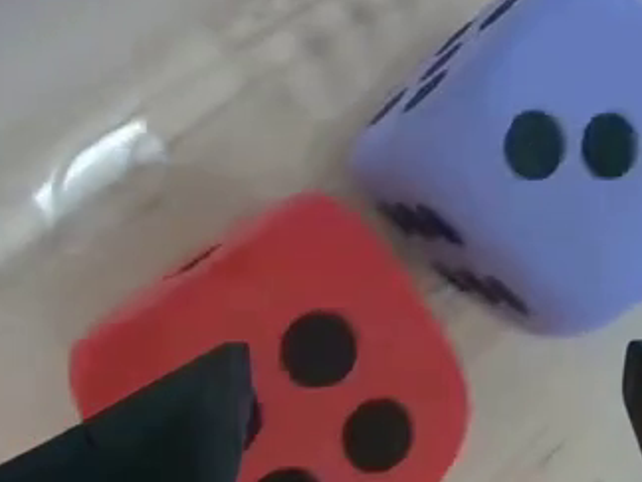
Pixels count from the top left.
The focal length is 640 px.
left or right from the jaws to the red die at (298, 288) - left
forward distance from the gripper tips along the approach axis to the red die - 3.2 cm
